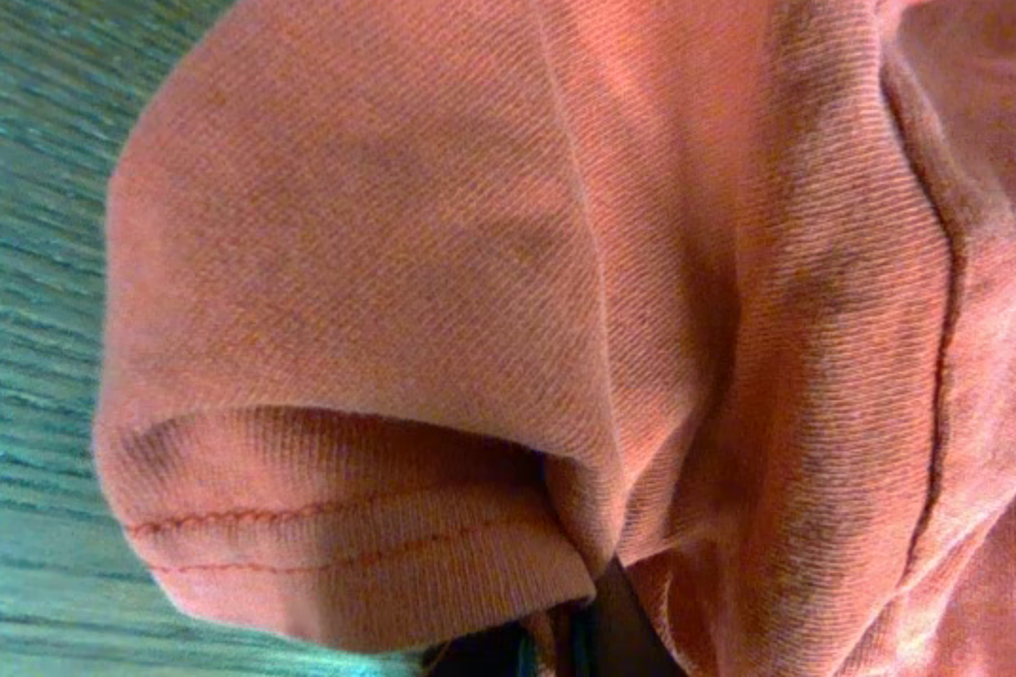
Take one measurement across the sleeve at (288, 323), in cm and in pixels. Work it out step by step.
Physical size: about 5.6 cm
Edges: (107, 323), (599, 323)
Apparent size = 599 - 107 = 492 px
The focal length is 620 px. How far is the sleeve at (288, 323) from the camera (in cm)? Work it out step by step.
Distance = focal length * physical size / apparent size = 620 * 5.6 / 492 = 7.1 cm
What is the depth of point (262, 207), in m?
0.065
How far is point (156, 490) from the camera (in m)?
0.071
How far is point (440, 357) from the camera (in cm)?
7.1
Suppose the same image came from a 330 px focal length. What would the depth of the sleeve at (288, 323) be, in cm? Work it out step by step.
Distance = focal length * physical size / apparent size = 330 * 5.6 / 492 = 3.8 cm
